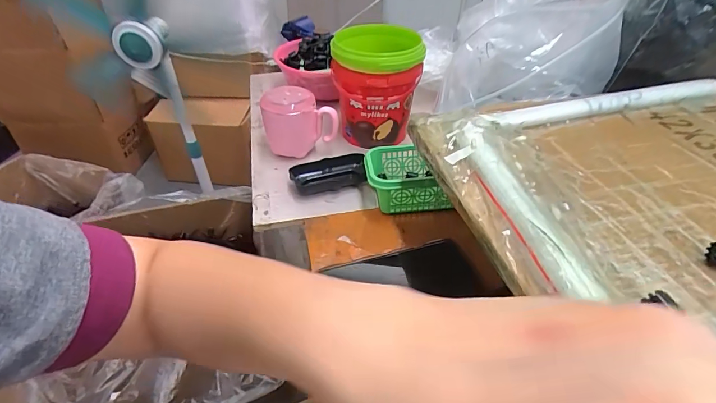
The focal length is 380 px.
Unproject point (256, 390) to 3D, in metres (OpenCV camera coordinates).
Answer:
(-0.172, 0.320, 0.652)

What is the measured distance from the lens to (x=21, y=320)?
0.18 meters

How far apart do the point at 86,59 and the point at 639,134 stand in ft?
5.39

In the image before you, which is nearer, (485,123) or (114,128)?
(485,123)

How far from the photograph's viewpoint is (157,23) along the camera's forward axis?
2.954 feet

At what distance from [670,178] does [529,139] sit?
115 millimetres

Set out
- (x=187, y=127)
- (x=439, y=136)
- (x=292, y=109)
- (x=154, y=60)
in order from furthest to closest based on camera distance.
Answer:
(x=187, y=127)
(x=154, y=60)
(x=292, y=109)
(x=439, y=136)

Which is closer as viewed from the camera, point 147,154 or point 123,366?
point 123,366

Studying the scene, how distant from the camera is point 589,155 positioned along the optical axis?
1.141 feet

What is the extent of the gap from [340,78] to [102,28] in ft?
3.72

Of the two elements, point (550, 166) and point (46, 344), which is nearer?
point (46, 344)

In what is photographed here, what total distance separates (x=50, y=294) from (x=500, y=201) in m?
0.28

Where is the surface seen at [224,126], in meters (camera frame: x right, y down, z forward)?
(-0.528, -0.299, 1.525)

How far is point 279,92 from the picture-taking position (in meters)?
0.55

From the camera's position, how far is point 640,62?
18.90 inches

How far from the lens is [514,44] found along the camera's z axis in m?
0.60

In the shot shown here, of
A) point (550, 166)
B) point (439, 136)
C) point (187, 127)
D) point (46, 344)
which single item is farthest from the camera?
point (187, 127)

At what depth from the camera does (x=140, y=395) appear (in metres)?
0.61

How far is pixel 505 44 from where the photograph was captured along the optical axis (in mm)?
611

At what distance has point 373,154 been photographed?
1.699ft

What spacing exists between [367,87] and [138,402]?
600 millimetres

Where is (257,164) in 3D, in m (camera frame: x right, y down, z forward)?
(-0.151, -0.056, 0.577)

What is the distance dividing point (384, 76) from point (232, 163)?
4.127 feet
